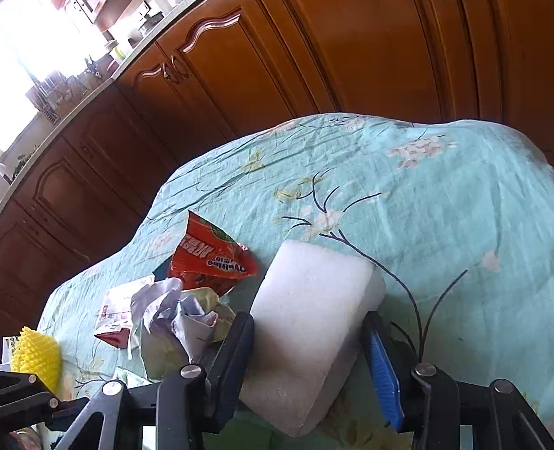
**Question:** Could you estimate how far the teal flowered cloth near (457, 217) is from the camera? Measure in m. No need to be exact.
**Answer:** 0.13 metres

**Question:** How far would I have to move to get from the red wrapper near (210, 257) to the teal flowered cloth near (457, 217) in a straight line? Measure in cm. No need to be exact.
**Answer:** 15 centimetres

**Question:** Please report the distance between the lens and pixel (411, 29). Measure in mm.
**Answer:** 432 millimetres

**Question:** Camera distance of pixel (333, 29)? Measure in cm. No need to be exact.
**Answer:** 52 centimetres

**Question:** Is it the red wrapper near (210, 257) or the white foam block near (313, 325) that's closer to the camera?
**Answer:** the white foam block

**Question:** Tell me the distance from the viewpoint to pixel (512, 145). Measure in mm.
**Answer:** 134 millimetres

